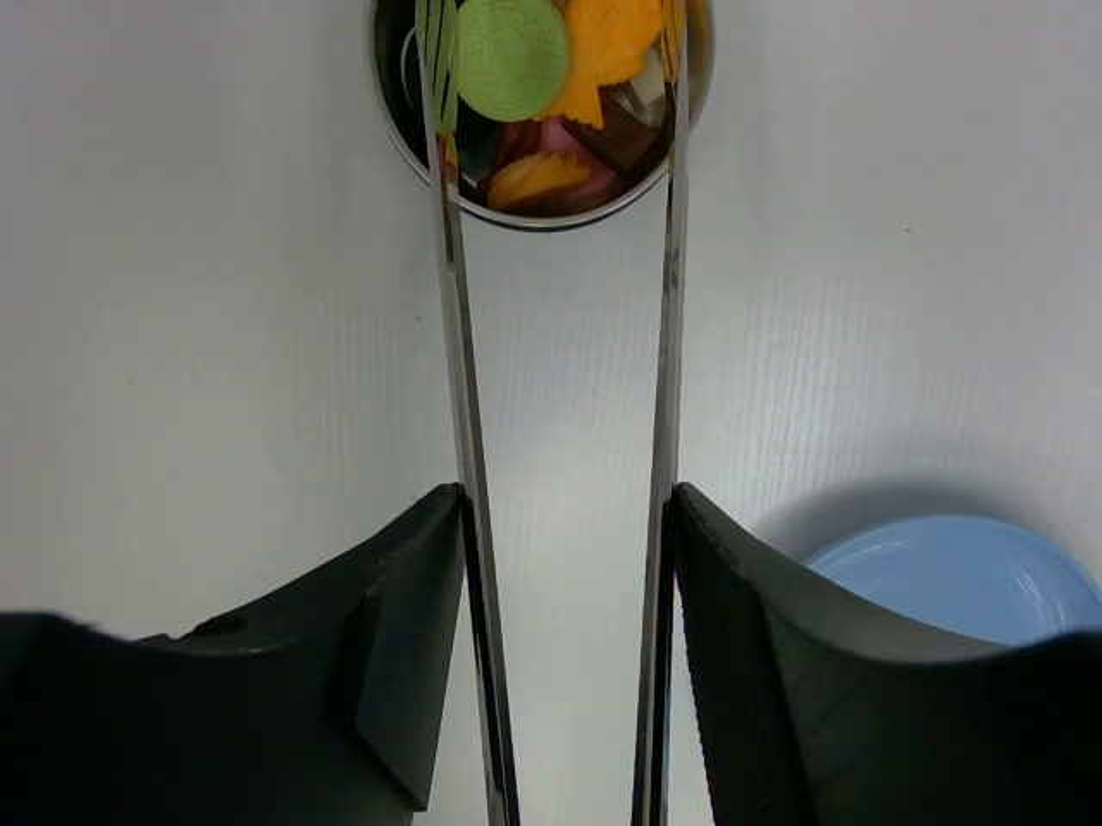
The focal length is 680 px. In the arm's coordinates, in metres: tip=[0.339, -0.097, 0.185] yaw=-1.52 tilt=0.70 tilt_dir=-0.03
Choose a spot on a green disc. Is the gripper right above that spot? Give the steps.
Green disc: pixel (513, 42)
Going straight down, the gripper lands at: (544, 390)
Gap right in the picture ≈ -0.011 m
Gap up in the picture ≈ 0.135 m
Picture right, in the arm's axes = (cos(yaw), sin(yaw)) = (cos(-1.52), sin(-1.52)) = (0.051, -0.999)
Picture up, in the arm's axes = (-sin(yaw), cos(yaw)) = (0.999, 0.051)
Move = gap right × picture right + gap up × picture up = -0.011 × (0.051, -0.999) + 0.135 × (0.999, 0.051) = (0.134, 0.018) m
Goal = tip + move = (0.339, -0.097) + (0.134, 0.018) = (0.473, -0.079) m
Distance to move = √(0.134² + 0.018²) = 0.135 m
Lined up (within 0.02 m)? 0.135 ≥ 0.02, so no
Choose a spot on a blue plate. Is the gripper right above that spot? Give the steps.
Blue plate: pixel (982, 577)
Going straight down, the gripper lands at: (544, 390)
Gap right in the picture ≈ 0.220 m
Gap up in the picture ≈ -0.096 m
Picture right, in the arm's axes = (cos(yaw), sin(yaw)) = (cos(-1.52), sin(-1.52)) = (0.051, -0.999)
Picture up, in the arm's axes = (-sin(yaw), cos(yaw)) = (0.999, 0.051)
Move = gap right × picture right + gap up × picture up = 0.220 × (0.051, -0.999) + (-0.096) × (0.999, 0.051) = (-0.085, -0.225) m
Goal = tip + move = (0.339, -0.097) + (-0.085, -0.225) = (0.254, -0.322) m
Distance to move = √((-0.085)² + (-0.225)²) = 0.241 m
Lined up (within 0.02 m)? 0.241 ≥ 0.02, so no
